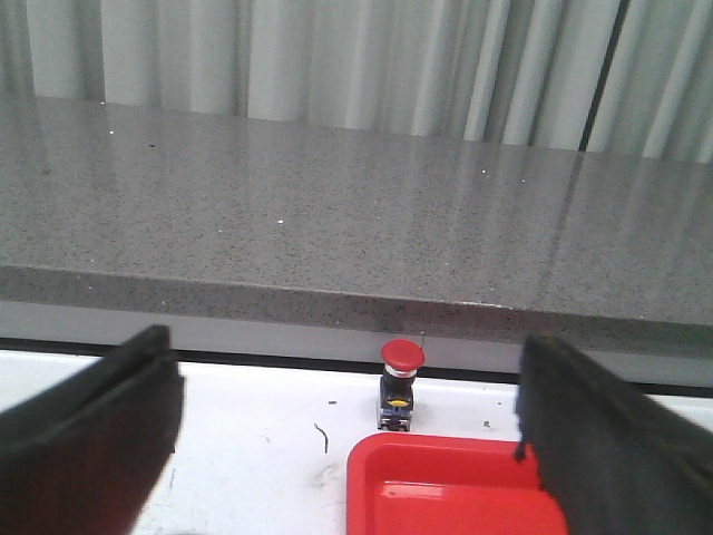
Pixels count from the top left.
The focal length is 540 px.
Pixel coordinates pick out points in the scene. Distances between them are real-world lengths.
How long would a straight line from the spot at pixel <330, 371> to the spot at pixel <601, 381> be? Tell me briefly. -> That's roughly 49.8 cm.
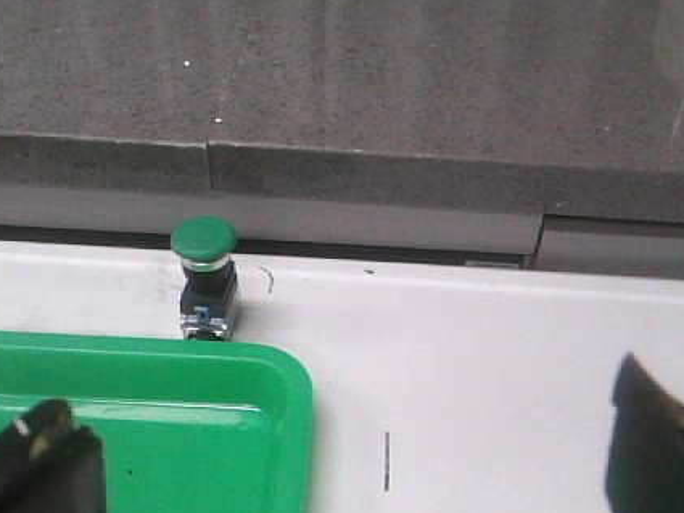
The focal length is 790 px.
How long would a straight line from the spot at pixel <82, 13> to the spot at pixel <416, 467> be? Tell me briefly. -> That's roughly 45.8 cm.
